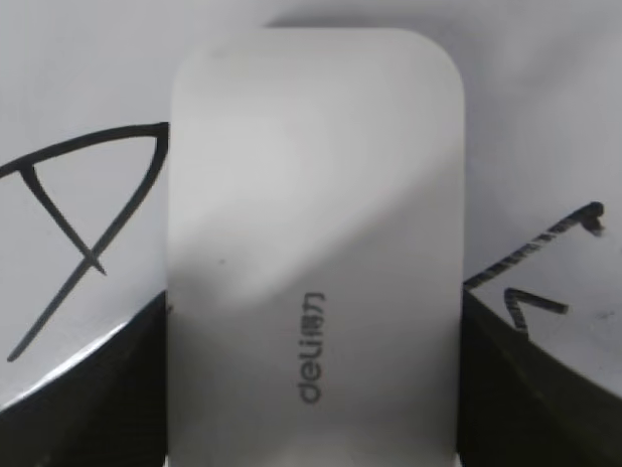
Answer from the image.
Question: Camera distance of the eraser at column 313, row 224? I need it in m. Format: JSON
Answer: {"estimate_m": 0.100}

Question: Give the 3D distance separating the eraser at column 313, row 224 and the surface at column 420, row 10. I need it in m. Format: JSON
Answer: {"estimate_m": 0.072}

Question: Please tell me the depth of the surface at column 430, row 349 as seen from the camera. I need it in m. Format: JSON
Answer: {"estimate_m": 0.100}

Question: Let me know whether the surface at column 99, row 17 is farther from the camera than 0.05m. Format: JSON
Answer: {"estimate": true}

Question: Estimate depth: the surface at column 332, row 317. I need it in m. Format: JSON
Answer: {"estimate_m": 0.101}

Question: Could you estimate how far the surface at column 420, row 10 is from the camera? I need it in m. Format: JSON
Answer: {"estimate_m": 0.131}

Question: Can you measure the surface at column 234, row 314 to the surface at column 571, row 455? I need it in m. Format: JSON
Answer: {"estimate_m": 0.063}

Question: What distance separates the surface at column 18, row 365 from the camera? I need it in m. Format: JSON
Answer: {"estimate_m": 0.146}

